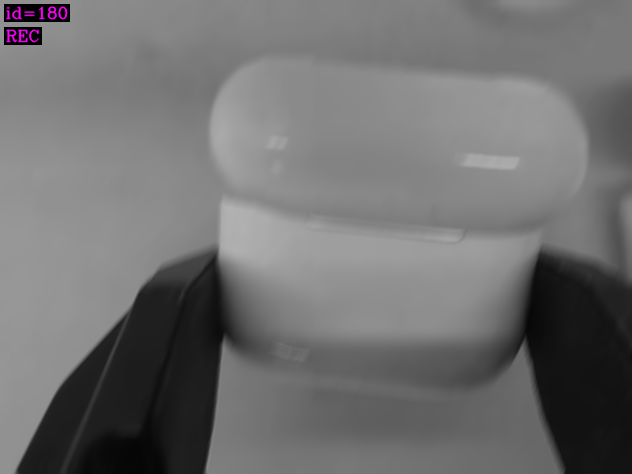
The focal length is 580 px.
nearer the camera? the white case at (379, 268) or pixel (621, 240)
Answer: The white case at (379, 268).
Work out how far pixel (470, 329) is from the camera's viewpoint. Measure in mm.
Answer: 84mm.
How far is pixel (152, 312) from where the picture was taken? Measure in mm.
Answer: 74mm.
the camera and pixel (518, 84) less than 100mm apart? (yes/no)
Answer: Yes.
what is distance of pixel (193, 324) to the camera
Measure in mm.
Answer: 77mm.
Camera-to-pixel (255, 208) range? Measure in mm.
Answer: 82mm.
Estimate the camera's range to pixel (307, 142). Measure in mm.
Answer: 72mm.
